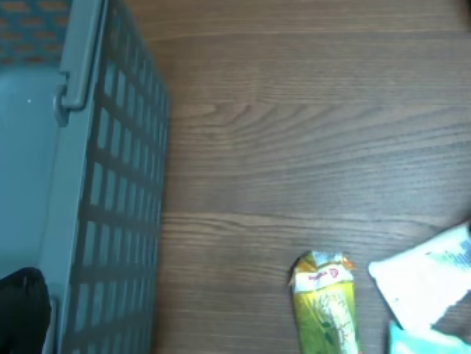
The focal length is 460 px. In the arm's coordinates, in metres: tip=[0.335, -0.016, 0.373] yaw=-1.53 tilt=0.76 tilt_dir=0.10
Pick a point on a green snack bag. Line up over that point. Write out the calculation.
Green snack bag: at (323, 277)
Going straight down, the gripper lands at: (296, 279)
Error right in the picture ≈ 0.025 m
Error up in the picture ≈ 0.002 m
Picture right, in the arm's axes = (cos(yaw), sin(yaw)) = (cos(-1.53), sin(-1.53)) = (0.041, -0.999)
Picture up, in the arm's axes = (-sin(yaw), cos(yaw)) = (0.999, 0.041)
Move = error right * picture right + error up * picture up = 0.025 * (0.041, -0.999) + 0.002 * (0.999, 0.041) = (0.003, -0.025) m
Target = tip + move = (0.335, -0.016) + (0.003, -0.025) = (0.338, -0.041) m
Distance to move = sqrt(0.003^2 + (-0.025)^2) = 0.025 m
Lined up before the move (within 0.02 m)? 0.025 >= 0.02, so no
